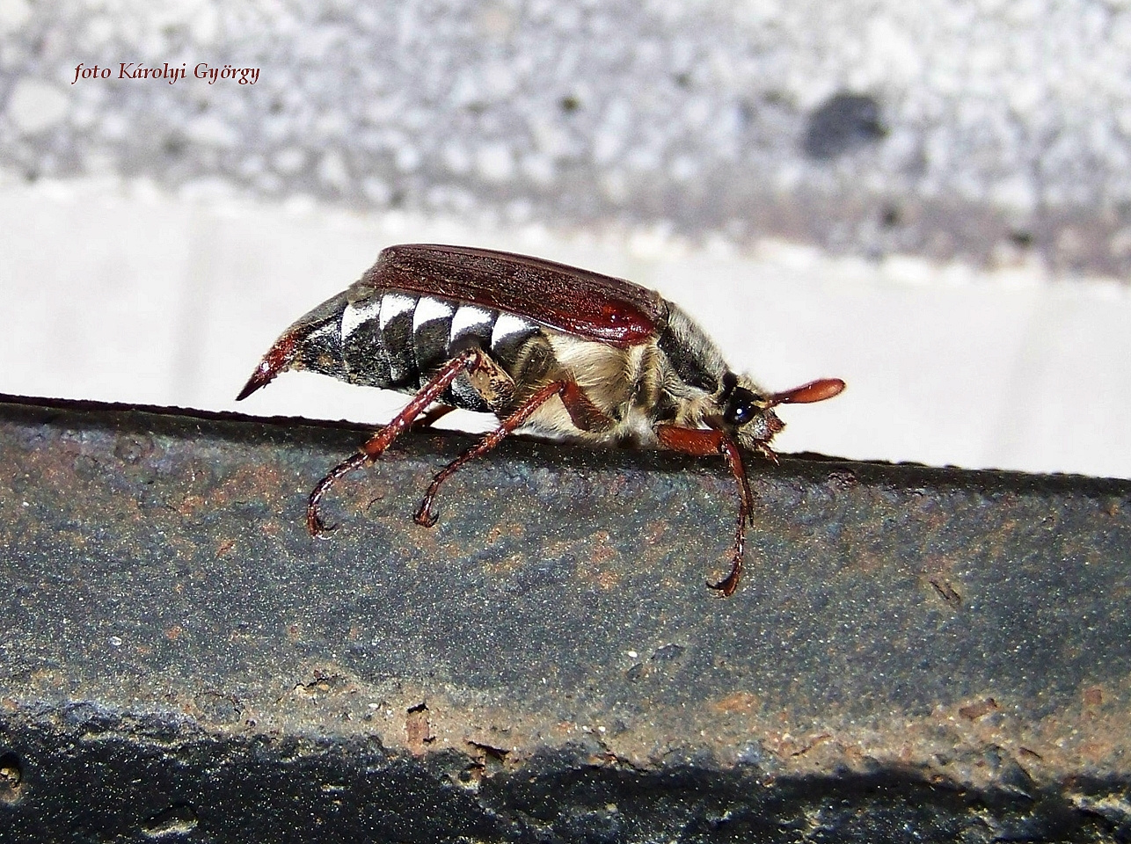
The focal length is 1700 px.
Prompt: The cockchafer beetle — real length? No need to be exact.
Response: 28 mm

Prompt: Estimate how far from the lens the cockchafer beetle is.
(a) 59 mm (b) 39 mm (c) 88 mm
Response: (c) 88 mm

